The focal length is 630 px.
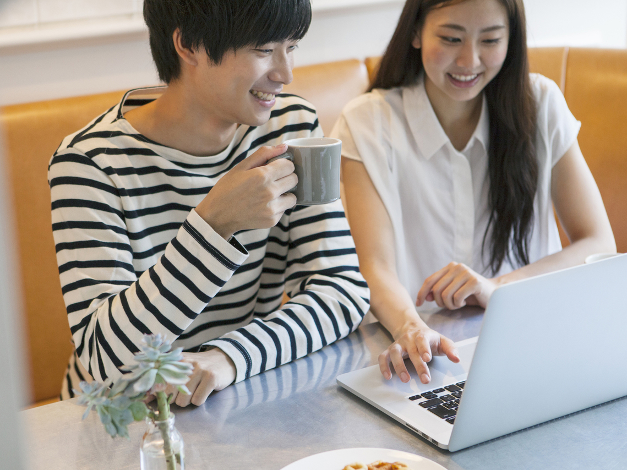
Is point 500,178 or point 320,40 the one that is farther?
point 320,40

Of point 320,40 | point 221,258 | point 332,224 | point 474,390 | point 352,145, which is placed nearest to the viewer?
point 474,390

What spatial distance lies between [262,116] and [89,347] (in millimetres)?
435

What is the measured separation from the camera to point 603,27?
2.61 meters

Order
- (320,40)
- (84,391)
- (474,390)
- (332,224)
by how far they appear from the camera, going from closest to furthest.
1. (84,391)
2. (474,390)
3. (332,224)
4. (320,40)

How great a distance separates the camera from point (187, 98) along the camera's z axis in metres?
1.03

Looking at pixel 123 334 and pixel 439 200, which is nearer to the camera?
pixel 123 334

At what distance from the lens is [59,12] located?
1.61 metres

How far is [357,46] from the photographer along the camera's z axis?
2.12m

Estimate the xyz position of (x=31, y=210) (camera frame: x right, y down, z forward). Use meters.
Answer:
(-0.70, -0.06, 1.55)

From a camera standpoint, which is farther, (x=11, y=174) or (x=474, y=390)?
(x=11, y=174)

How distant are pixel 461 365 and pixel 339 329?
0.20 m

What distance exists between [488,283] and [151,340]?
0.74 metres

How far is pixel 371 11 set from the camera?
2.12 metres

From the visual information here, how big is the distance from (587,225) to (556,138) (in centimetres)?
22

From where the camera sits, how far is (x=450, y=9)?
1.31 m

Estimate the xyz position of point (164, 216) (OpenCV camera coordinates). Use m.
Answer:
(-0.25, -0.03, 1.03)

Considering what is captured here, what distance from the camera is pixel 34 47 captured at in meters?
1.62

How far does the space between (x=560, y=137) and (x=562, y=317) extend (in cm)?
95

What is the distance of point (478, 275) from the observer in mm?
1097

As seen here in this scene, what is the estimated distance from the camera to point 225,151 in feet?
3.56

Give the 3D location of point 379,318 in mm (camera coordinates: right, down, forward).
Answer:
(110, 141, 1055)

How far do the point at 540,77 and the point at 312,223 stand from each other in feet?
2.55
